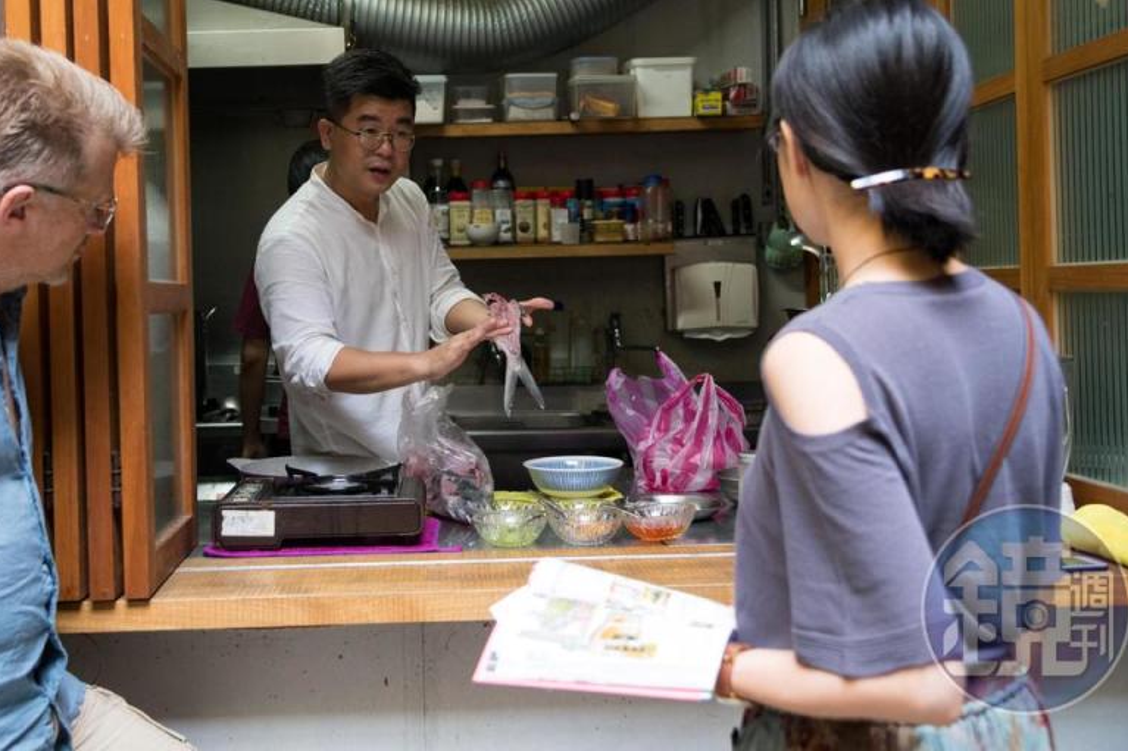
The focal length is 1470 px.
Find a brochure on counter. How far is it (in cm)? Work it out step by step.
Position in the image: (605, 635)
Edges: (493, 629), (725, 644)
Apparent size = sqrt((725 - 493)^2 + (644 - 629)^2) = 232 px
True size: about 24.4 cm
Distance from the camera = focal length * true size / apparent size = 1470 * 24.4 / 232 = 154.6 cm
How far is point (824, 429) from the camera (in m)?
1.403
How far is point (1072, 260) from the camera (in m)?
2.332
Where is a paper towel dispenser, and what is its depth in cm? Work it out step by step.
Position in the image: (712, 290)
Edges: (711, 240), (715, 338)
Apparent size = sqrt((715 - 711)^2 + (338 - 240)^2) = 98 px
True size: about 28.9 cm
Distance from the camera = focal length * true size / apparent size = 1470 * 28.9 / 98 = 433.5 cm
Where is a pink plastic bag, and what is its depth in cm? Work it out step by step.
Position in the image: (675, 428)
Edges: (609, 372), (725, 468)
Apparent size = sqrt((725 - 609)^2 + (468 - 372)^2) = 151 px
True size: about 25.2 cm
Distance from the camera = focal length * true size / apparent size = 1470 * 25.2 / 151 = 245.3 cm
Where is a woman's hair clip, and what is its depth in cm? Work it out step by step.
Position in the image: (908, 175)
Edges: (849, 182), (969, 172)
Apparent size = sqrt((969 - 849)^2 + (182 - 172)^2) = 120 px
True size: about 12.1 cm
Distance from the camera = focal length * true size / apparent size = 1470 * 12.1 / 120 = 148.2 cm
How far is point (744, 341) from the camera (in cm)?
447.1
